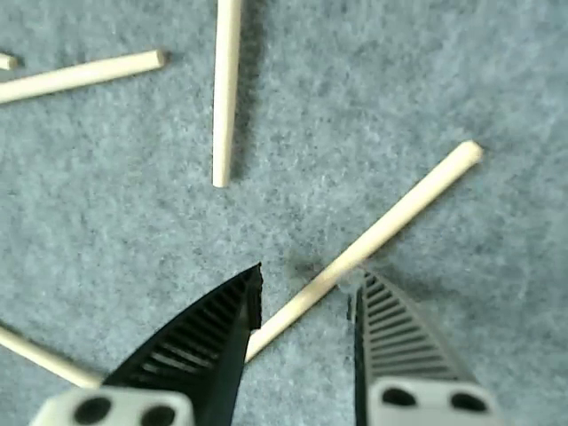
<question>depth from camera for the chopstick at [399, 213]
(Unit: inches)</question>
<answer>Somewhere near 5.0 inches.</answer>
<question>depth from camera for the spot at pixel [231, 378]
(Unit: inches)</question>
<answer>Somewhere near 3.9 inches.</answer>
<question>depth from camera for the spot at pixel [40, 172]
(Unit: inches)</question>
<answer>Somewhere near 6.6 inches.</answer>
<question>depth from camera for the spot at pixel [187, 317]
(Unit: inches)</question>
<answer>Somewhere near 4.0 inches.</answer>
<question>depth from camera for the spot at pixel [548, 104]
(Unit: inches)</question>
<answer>Somewhere near 4.3 inches.</answer>
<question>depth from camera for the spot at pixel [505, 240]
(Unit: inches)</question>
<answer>Somewhere near 4.9 inches.</answer>
